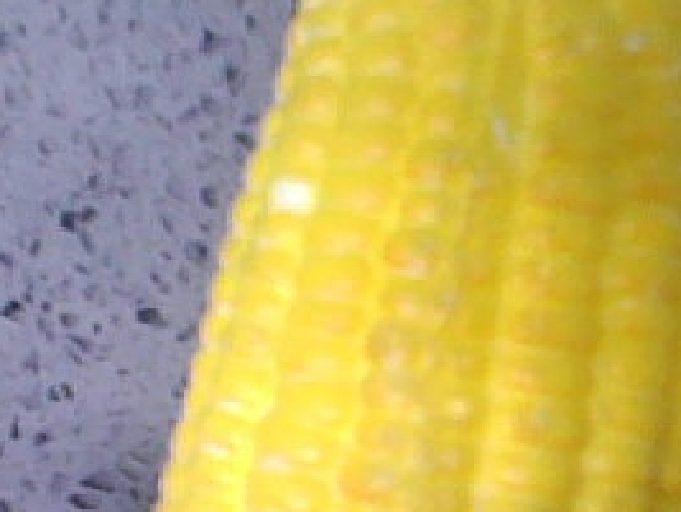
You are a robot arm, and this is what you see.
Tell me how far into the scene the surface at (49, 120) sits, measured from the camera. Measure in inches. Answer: 5.9 in
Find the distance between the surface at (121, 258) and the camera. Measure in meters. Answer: 0.148 m
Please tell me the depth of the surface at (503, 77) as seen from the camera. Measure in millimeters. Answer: 105 mm
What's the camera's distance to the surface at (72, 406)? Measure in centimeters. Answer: 14.6 cm
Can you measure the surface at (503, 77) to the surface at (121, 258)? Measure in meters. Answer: 0.060 m
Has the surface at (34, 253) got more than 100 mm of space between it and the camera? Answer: yes
